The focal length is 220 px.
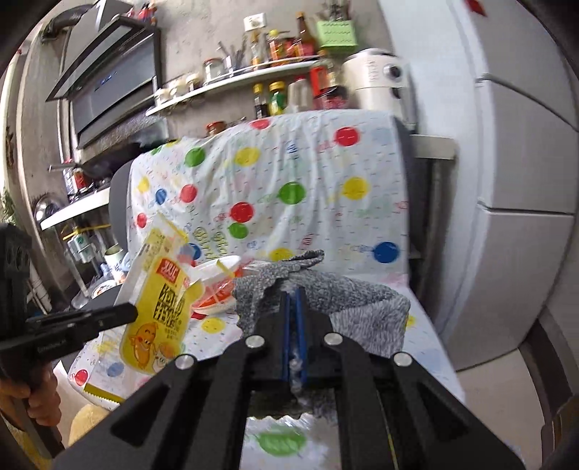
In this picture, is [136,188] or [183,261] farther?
[136,188]

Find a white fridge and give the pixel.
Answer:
(506, 144)

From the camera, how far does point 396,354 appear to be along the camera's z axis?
0.07 metres

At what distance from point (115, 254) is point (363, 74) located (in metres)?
1.48

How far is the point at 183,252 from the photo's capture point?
23.9cm

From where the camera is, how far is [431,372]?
0.683 ft

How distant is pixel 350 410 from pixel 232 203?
16.76 inches

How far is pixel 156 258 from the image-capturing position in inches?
7.91

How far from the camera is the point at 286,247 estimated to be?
0.44m

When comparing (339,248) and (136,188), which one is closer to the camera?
(339,248)

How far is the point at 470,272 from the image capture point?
1.274ft

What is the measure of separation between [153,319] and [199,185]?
0.32 m

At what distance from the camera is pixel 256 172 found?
0.42 metres

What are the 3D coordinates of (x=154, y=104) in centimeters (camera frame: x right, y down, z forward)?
(-65.6, -68.4, 78.7)

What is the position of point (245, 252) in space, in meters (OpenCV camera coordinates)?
(-0.090, 0.017, 0.461)

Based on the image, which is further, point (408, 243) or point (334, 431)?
point (408, 243)

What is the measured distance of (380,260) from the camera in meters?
0.41

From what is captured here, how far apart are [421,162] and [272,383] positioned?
22.50 inches
